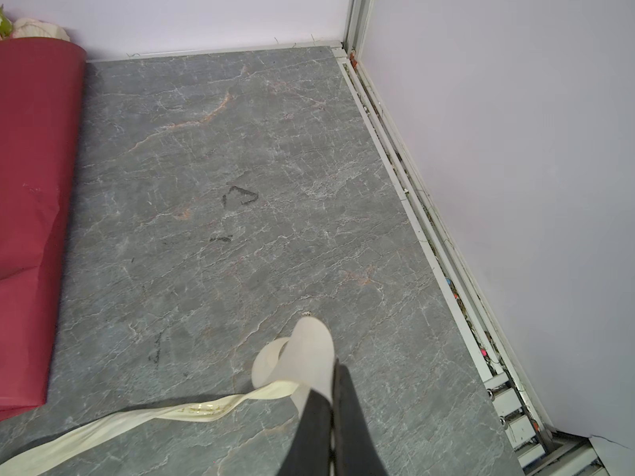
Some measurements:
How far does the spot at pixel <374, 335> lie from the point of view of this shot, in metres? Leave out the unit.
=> 0.331
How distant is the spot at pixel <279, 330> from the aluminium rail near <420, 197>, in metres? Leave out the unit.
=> 0.299
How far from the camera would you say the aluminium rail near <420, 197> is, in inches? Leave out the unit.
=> 17.4
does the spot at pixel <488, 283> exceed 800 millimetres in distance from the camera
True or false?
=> false
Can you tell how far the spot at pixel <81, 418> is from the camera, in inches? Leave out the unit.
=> 10.9
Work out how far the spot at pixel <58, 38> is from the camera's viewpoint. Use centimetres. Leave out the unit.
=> 41.5
